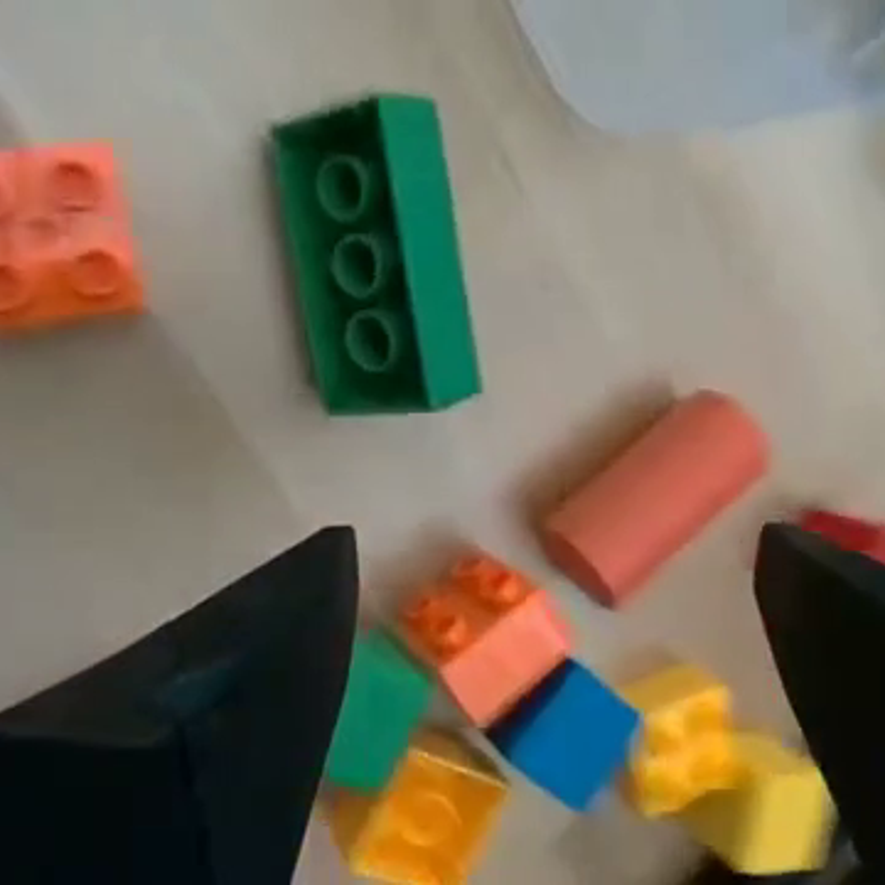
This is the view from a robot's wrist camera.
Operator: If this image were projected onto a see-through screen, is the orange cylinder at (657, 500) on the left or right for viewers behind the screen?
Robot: left
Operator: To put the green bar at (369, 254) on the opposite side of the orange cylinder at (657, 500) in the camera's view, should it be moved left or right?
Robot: right
